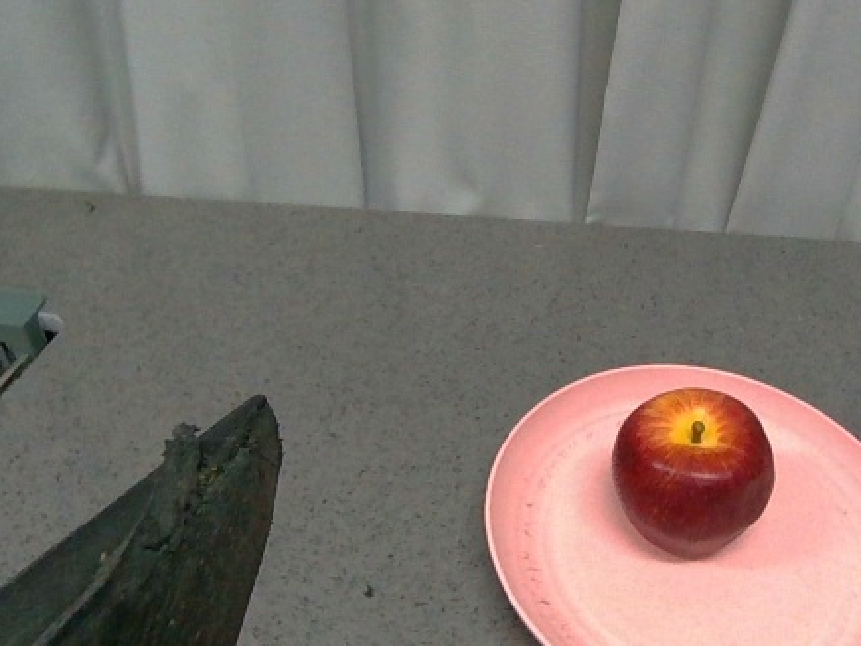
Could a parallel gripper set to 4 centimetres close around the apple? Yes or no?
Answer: No.
